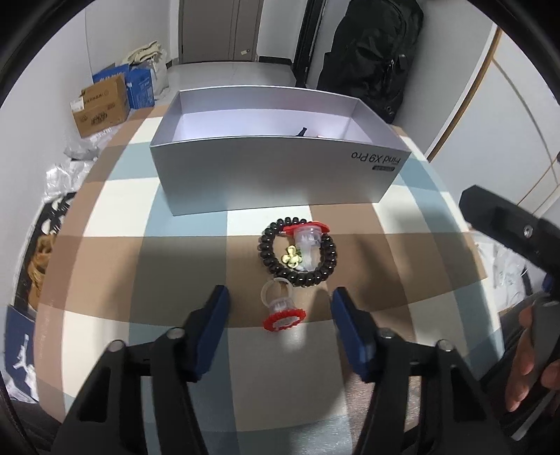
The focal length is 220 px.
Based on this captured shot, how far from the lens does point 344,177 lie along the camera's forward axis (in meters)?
0.15

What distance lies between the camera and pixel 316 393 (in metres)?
0.10

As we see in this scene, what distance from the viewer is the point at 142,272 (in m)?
0.12

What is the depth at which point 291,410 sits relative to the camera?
0.297 ft

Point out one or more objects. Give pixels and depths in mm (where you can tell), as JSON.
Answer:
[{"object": "black bead bracelet", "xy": [298, 253]}, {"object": "silver open box", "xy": [276, 175], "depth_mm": 135}]

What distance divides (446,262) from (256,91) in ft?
0.78

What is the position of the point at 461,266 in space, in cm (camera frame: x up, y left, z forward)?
(-2.8, -18.6, 16.1)

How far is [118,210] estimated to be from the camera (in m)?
0.14

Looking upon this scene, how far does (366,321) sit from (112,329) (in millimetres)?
143

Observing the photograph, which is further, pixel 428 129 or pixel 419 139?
pixel 419 139

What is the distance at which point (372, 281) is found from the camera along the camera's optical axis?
0.14 metres

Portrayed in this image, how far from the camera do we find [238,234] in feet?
0.48

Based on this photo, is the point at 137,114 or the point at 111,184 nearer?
the point at 111,184

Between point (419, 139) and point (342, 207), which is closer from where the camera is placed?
point (342, 207)

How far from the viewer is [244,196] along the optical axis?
147 mm

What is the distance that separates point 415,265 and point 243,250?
0.454 feet

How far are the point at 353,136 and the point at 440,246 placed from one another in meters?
0.15

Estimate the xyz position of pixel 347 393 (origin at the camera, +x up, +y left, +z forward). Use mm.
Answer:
(-91, -40, 98)
